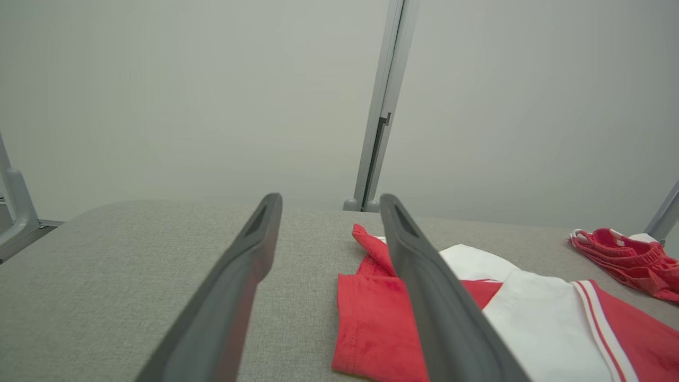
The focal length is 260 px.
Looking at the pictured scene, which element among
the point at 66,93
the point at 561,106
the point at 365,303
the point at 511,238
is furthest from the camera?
the point at 561,106

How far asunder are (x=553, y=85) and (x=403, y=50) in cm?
42.4

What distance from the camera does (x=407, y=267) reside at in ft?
0.254

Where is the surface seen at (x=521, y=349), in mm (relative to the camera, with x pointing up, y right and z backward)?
(-137, 152, -208)

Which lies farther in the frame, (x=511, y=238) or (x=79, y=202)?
(x=79, y=202)

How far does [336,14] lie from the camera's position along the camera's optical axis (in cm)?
58.0

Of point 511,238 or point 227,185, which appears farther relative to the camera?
point 227,185

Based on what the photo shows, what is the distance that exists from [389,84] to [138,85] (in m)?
0.615

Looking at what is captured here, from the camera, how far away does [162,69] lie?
60.3cm

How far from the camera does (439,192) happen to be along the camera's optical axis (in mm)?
792

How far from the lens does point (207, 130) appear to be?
26.43 inches

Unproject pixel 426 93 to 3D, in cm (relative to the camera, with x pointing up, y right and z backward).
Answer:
(23.6, 22.6, -66.6)

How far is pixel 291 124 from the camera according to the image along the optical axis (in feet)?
2.223

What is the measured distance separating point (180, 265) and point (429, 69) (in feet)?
2.154

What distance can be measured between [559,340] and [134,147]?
35.26 inches

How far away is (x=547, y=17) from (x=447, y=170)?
441 millimetres

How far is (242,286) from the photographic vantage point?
6.9 cm

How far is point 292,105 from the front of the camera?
2.163 feet

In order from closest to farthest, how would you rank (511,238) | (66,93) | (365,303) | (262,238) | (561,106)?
(262,238)
(365,303)
(511,238)
(66,93)
(561,106)

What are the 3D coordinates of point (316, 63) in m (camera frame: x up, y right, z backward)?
(0.292, -0.052, -0.621)

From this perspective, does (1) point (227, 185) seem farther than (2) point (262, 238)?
Yes

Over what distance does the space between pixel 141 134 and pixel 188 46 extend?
0.263 metres

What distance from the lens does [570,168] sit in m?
0.777
